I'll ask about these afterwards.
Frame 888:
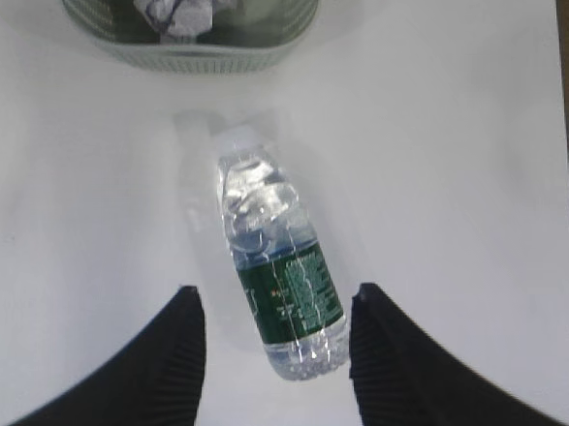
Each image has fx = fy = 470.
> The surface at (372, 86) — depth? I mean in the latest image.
About 37 cm
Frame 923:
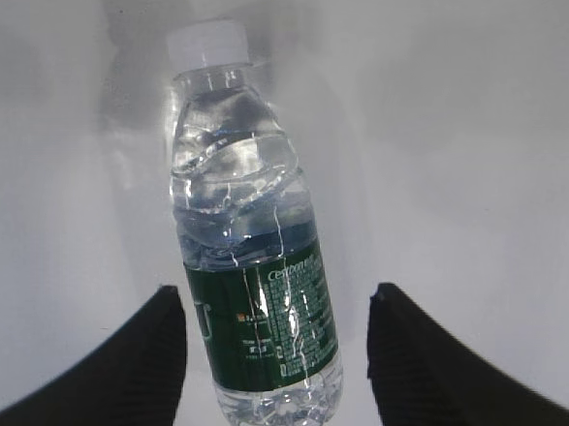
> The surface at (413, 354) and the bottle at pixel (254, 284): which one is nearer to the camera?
The surface at (413, 354)
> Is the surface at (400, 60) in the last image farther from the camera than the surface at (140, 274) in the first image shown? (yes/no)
No
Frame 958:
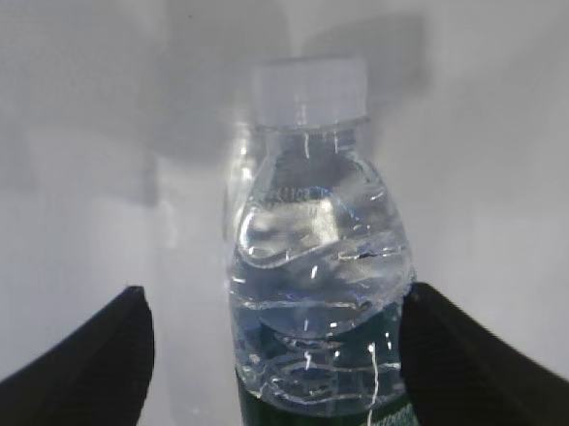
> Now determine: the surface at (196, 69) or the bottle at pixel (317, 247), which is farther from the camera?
The surface at (196, 69)
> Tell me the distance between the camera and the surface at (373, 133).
About 17 cm
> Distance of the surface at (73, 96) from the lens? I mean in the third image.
About 15 cm
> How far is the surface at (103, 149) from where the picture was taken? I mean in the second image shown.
About 22 cm
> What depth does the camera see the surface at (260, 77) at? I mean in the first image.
About 36 cm
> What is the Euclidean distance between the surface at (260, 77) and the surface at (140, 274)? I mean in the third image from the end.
About 17 cm
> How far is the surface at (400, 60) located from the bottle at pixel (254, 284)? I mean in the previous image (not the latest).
About 14 cm
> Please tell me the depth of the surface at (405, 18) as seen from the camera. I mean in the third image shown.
About 16 cm
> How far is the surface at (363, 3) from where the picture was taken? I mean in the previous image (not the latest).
About 23 cm
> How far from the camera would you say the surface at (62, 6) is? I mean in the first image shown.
About 26 cm
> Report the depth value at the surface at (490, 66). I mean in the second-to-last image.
About 25 cm
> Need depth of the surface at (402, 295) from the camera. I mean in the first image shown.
About 38 cm
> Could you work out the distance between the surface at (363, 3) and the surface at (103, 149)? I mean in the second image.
About 14 cm
